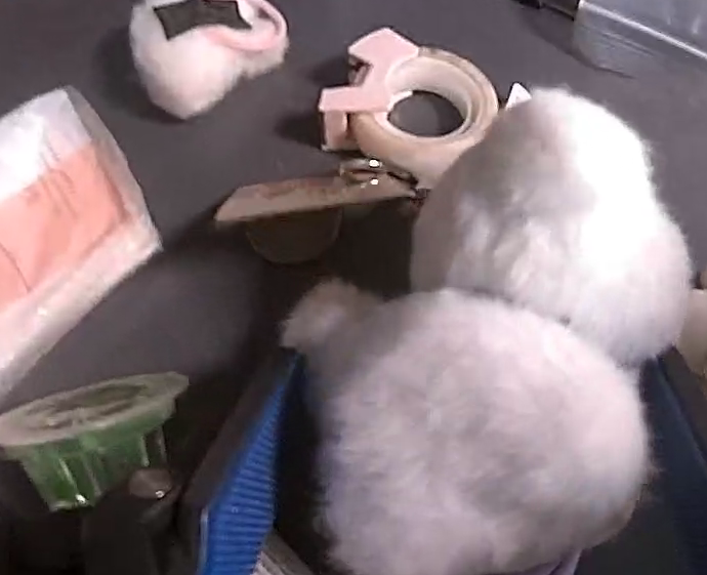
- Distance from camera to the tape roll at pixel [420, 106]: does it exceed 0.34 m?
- no
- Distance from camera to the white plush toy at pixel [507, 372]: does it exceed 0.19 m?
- no
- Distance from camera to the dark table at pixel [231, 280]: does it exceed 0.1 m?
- yes
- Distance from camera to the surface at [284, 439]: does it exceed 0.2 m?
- no
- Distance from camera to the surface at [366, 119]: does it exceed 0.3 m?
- no
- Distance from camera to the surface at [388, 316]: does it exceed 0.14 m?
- no
